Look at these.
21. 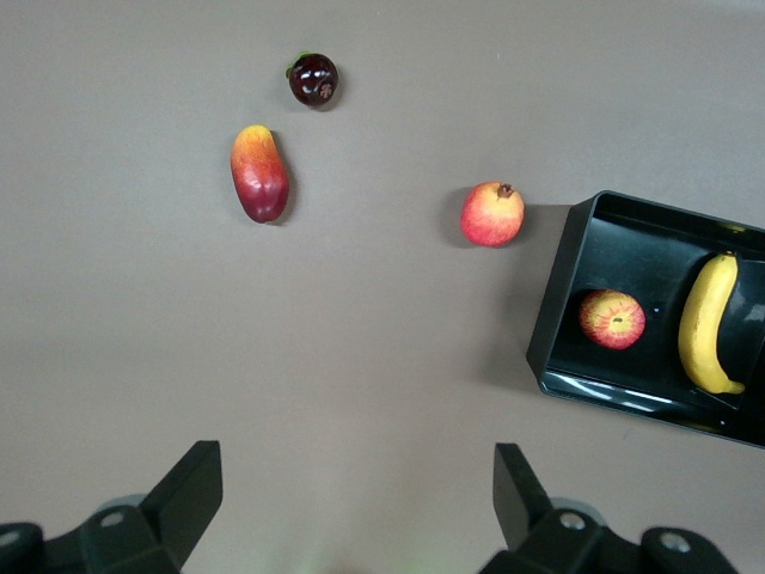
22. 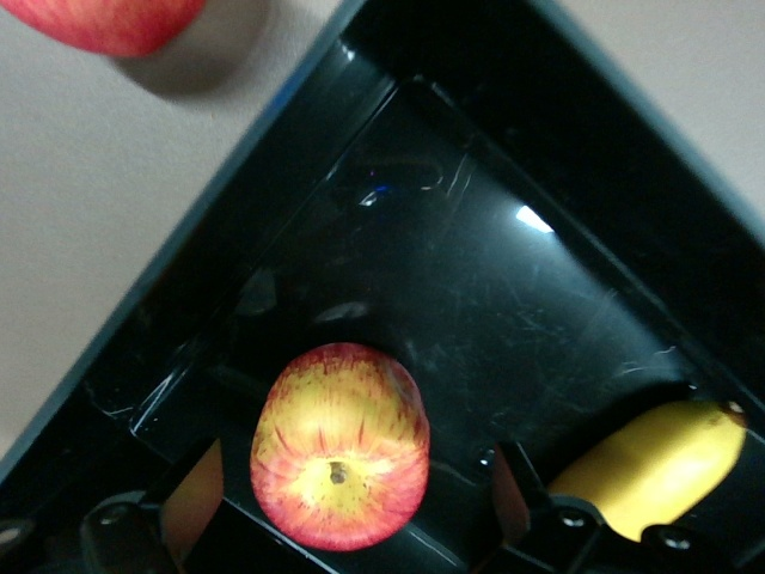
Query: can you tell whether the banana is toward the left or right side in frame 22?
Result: right
